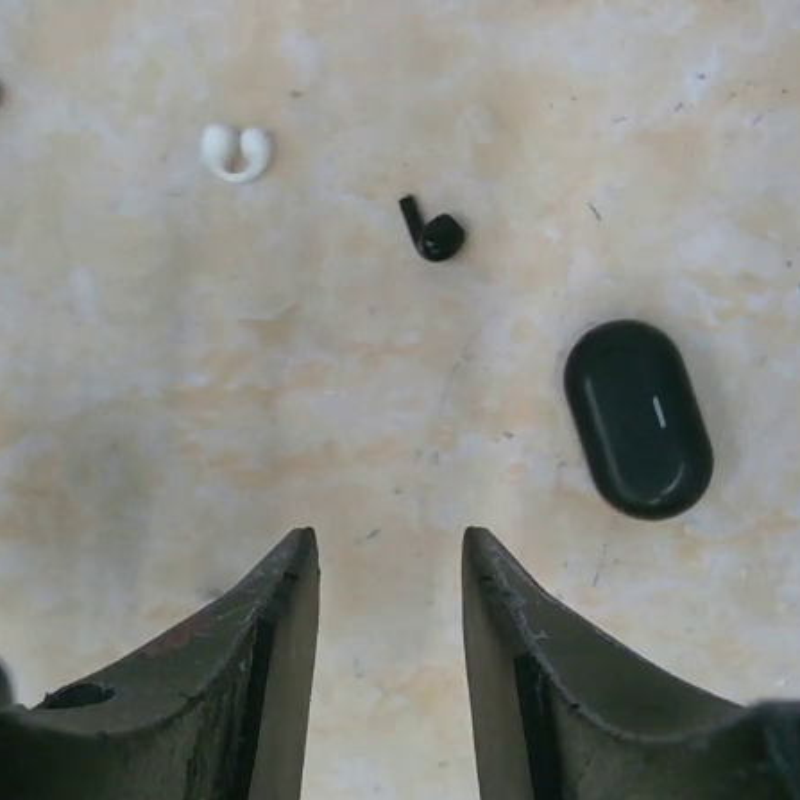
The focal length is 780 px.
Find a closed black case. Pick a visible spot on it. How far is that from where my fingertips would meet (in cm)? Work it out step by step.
Where the fingertips would meet: at (389, 541), depth ≈ 14.9 cm
Closed black case: at (638, 416), depth ≈ 24.7 cm
Forward = object depth − fingertip depth = 24.7 − 14.9 = 9.8 cm
Right of the fingertips ≈ 7.7 cm
Down from the fingertips ≈ -2.6 cm
Straight-line distance = √(forward² + right² + down²) = √(9.8² + 7.7² + (-2.6)²) = 12.7 cm
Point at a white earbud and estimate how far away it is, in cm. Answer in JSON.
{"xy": [235, 151], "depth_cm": 30.8}
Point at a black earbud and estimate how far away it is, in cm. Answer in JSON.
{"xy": [430, 229], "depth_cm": 28.0}
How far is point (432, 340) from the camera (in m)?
0.29
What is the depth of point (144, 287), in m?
0.33
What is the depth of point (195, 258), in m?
0.32
